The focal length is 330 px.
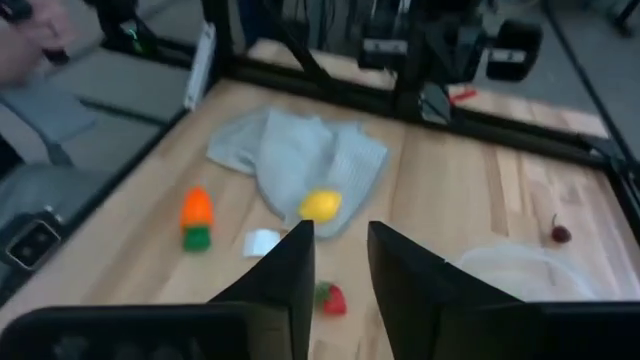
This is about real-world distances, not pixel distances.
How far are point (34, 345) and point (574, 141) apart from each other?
746 mm

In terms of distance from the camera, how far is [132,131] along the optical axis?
21.15 inches

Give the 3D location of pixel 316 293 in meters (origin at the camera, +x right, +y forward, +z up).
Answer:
(-0.002, 0.359, -0.126)

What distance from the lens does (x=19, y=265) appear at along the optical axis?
33.9cm

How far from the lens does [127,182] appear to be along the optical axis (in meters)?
0.46

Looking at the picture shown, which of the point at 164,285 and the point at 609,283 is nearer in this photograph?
the point at 164,285

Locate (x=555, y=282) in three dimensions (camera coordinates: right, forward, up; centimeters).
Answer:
(29.9, 40.6, -13.0)

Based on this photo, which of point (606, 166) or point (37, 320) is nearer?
point (37, 320)

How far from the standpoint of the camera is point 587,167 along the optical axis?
1.846 feet

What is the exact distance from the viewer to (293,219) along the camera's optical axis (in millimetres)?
429

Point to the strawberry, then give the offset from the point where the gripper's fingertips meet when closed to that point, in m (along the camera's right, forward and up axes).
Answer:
[330, 297], offset (0.003, 0.239, -0.107)

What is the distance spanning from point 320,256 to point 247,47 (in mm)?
530

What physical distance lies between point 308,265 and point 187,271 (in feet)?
1.14

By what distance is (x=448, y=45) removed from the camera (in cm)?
32.7

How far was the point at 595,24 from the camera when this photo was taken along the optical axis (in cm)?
329.9

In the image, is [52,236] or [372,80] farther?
[372,80]

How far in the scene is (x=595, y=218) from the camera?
486mm

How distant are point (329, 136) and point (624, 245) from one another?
1.467 feet
